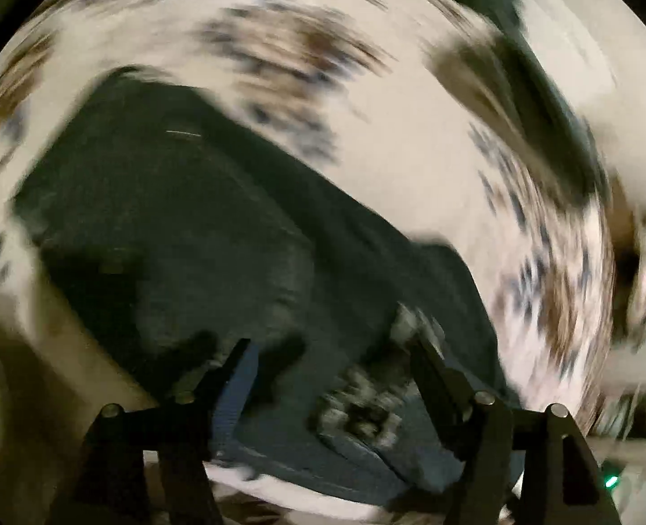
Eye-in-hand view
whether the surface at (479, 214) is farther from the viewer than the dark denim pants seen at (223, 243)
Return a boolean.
true
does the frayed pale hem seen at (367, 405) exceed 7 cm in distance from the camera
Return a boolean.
true
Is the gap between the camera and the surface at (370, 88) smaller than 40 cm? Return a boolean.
true
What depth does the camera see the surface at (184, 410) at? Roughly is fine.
7 cm
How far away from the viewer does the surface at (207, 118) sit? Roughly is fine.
16 cm
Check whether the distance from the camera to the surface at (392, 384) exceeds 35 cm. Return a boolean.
false
